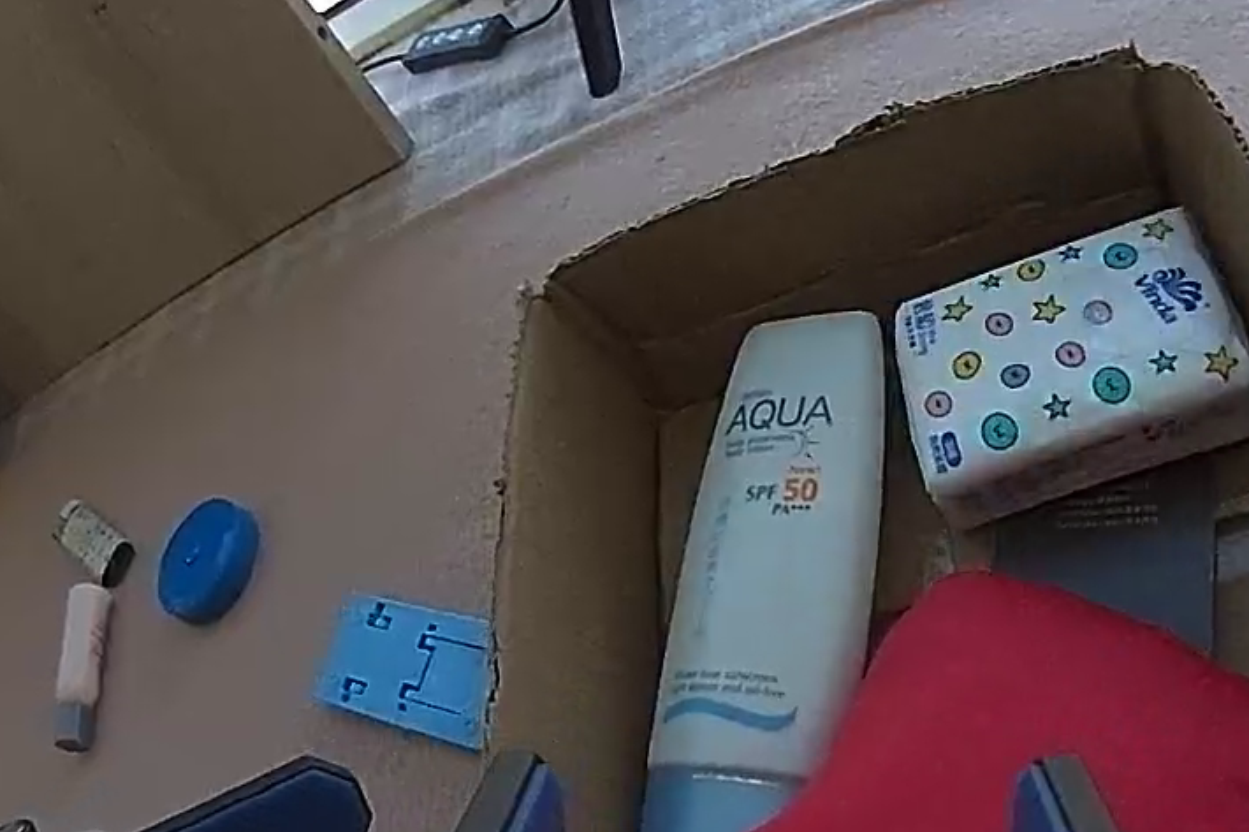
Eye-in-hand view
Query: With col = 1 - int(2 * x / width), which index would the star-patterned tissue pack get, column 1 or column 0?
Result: column 0
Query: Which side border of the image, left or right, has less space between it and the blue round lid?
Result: left
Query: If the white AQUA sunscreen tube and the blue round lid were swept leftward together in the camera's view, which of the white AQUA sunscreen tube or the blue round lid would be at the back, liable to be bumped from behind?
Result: the white AQUA sunscreen tube
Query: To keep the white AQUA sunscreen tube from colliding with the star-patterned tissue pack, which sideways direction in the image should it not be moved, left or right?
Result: right
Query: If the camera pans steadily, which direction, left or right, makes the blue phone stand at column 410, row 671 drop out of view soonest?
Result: right
